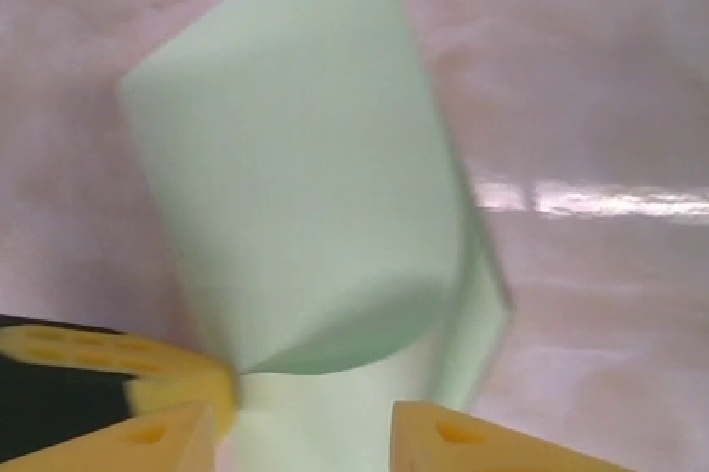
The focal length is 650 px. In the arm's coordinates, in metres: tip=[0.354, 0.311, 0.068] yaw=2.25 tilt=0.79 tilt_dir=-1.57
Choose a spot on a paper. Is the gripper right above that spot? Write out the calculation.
Paper: at (301, 163)
Where the gripper would land: (467, 355)
Offset right in the picture ≈ -0.043 m
Offset up in the picture ≈ 0.042 m
Picture right, in the arm's axes = (cos(yaw), sin(yaw)) = (cos(2.25), sin(2.25)) = (-0.628, 0.778)
Picture up, in the arm's axes = (-sin(yaw), cos(yaw)) = (-0.778, -0.628)
Move = offset right × picture right + offset up × picture up = -0.043 × (-0.628, 0.778) + 0.042 × (-0.778, -0.628) = (-0.006, -0.060) m
Goal = tip + move = (0.354, 0.311) + (-0.006, -0.060) = (0.348, 0.251) m
Distance to move = √((-0.006)² + (-0.060)²) = 0.060 m
Lined up (within 0.02 m)? 0.060 ≥ 0.02, so no
